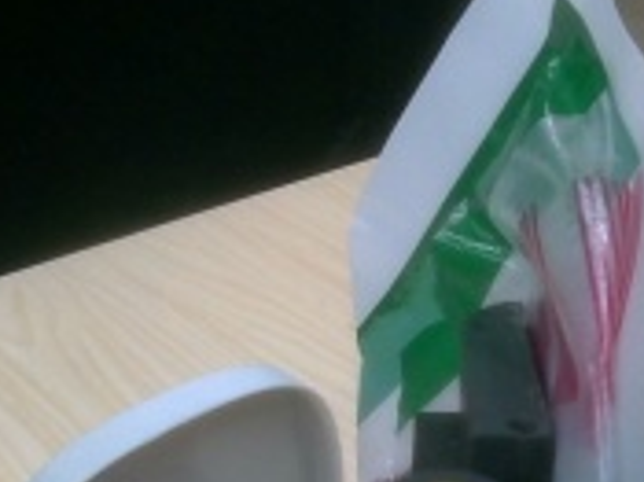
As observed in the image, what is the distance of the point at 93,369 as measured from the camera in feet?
1.52

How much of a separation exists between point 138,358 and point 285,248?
14.3 centimetres

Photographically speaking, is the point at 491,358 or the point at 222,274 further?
the point at 222,274

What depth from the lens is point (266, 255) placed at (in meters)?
0.57

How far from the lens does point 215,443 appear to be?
16.6 centimetres

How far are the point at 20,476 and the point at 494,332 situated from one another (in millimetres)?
354

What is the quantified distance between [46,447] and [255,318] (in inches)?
5.64

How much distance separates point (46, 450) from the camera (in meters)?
0.41

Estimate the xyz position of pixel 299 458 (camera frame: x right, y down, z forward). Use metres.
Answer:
(-0.005, 0.051, 0.189)

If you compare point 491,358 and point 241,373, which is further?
point 241,373

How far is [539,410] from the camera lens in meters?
0.08

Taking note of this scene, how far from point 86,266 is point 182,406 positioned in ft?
1.36

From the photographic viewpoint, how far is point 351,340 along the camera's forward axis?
0.48 m

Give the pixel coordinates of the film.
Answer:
(586,424)

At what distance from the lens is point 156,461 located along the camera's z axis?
157 mm

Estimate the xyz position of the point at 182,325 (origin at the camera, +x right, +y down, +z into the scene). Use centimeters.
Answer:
(-8.2, 5.2, 49.8)

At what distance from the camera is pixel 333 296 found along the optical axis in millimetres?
521
